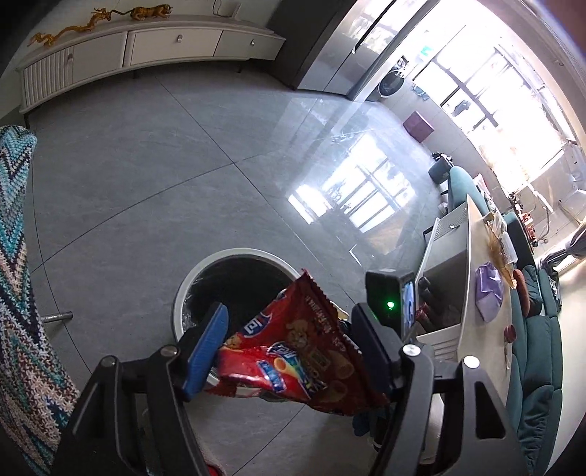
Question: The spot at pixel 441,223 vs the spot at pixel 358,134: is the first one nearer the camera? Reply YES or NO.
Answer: YES

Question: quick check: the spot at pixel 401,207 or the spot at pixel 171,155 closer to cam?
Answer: the spot at pixel 171,155

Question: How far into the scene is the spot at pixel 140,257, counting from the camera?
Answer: 53 cm

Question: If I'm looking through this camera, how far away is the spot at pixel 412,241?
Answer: 120 cm

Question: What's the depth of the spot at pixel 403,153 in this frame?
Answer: 197 cm

